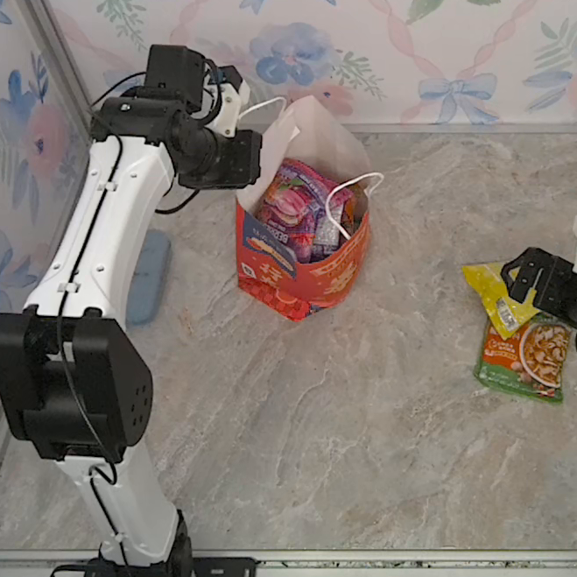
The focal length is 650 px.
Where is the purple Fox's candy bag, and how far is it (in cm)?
(307, 210), 85.2 cm
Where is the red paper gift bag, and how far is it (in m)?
(303, 231), 0.844 m
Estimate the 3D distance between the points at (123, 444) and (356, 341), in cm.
49.0
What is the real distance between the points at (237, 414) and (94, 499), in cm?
34.0
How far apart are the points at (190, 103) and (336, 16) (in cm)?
46.1
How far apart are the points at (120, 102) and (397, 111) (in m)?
0.702
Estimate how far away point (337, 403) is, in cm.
90.3
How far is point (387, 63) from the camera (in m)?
1.162
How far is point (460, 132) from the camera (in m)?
1.238
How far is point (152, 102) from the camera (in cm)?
61.2
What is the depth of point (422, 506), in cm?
82.0
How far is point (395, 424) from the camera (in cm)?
88.6
